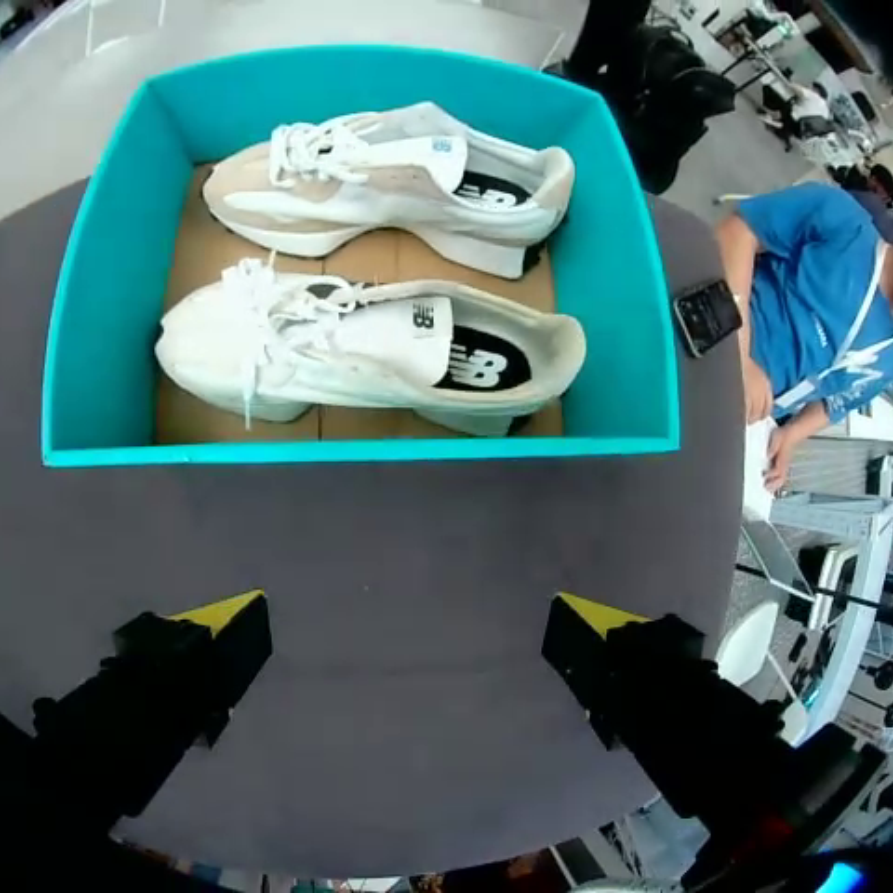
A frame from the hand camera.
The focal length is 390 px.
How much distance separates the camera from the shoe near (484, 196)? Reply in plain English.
The shoe near (484, 196) has a depth from the camera of 26.6 cm.
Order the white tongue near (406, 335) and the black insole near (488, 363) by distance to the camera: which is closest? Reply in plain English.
The nearer to the camera, of the white tongue near (406, 335) and the black insole near (488, 363), is the white tongue.
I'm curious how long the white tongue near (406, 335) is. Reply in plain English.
The estimate for the length of the white tongue near (406, 335) is 6.3 cm.
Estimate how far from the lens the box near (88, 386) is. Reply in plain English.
The z-distance from the camera to the box near (88, 386) is 18.4 cm.
